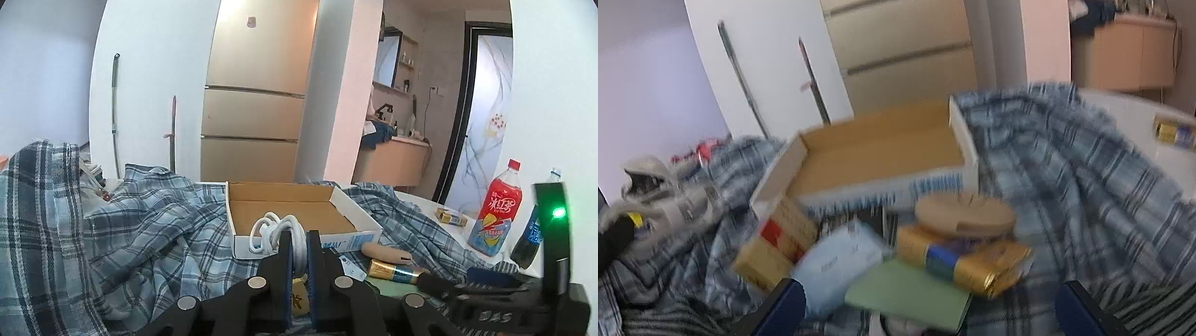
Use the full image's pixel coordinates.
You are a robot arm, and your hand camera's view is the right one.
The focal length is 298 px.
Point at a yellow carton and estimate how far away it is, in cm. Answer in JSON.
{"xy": [779, 243], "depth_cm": 23.2}
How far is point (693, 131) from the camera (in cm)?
247.0
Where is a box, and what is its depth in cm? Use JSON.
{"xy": [876, 158], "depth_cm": 39.1}
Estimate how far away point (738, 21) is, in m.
1.213
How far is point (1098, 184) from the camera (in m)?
0.245
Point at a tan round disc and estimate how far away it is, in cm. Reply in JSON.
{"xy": [965, 214], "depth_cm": 22.1}
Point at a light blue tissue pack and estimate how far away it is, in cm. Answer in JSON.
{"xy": [840, 260], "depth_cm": 21.3}
